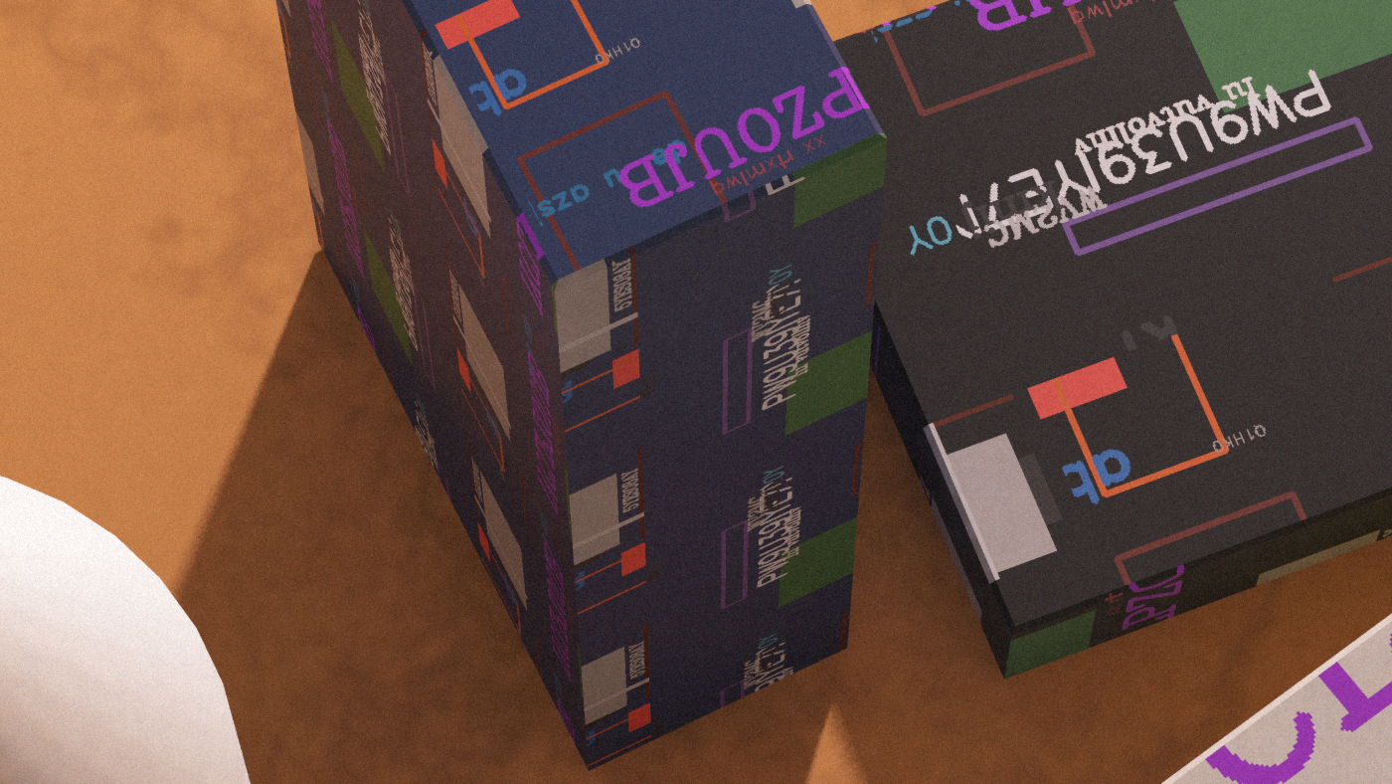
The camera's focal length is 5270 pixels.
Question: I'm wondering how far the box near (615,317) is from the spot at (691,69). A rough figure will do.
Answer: approximately 29mm

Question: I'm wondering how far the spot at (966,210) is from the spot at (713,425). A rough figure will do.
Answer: approximately 119mm

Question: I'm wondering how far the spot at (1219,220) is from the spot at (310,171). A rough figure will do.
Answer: approximately 126mm

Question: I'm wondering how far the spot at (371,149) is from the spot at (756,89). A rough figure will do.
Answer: approximately 96mm

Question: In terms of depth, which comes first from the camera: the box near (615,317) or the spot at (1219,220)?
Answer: the box near (615,317)

